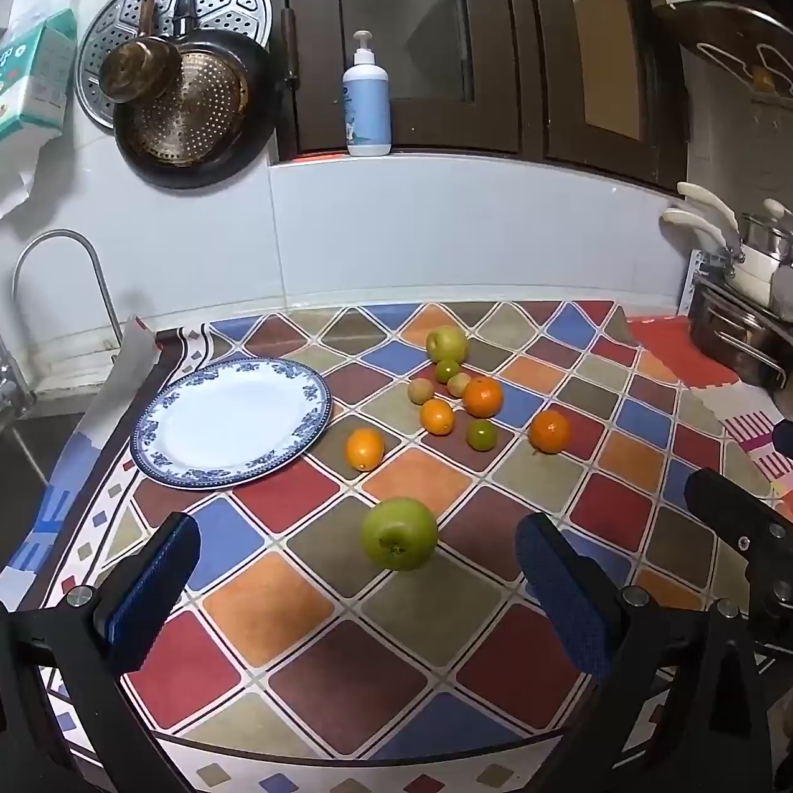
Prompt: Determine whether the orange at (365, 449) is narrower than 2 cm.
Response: nope

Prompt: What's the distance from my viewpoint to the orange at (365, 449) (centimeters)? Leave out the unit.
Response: 30.9

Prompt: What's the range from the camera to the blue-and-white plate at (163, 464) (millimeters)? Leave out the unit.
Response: 327

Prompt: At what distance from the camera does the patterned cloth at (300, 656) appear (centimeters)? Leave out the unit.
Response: 19.4

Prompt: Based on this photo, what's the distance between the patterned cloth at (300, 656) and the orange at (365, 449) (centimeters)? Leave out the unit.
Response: 16.9

